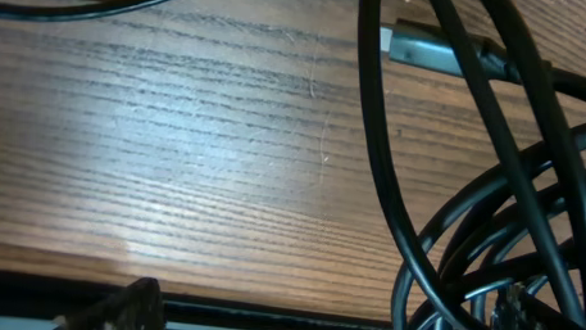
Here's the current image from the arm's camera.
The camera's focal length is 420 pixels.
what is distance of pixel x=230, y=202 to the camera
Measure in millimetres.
221

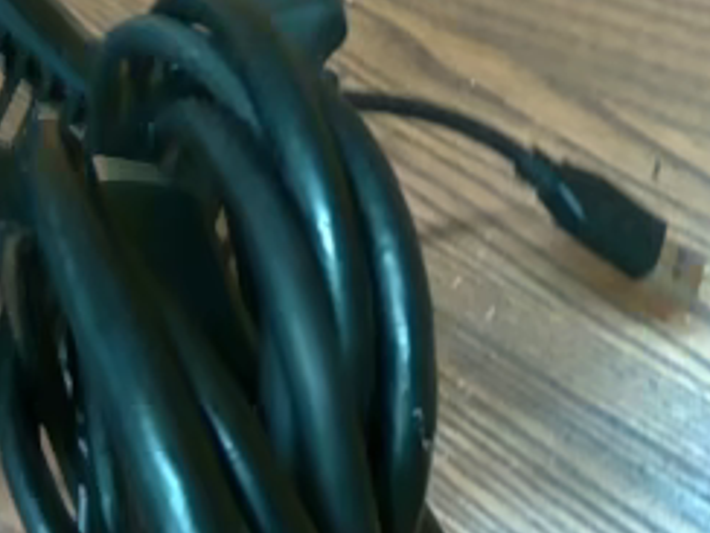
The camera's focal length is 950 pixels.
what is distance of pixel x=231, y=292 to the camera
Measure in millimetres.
87

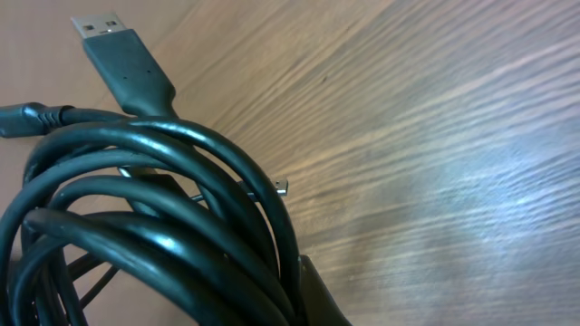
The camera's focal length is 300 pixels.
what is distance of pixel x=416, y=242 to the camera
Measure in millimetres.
221

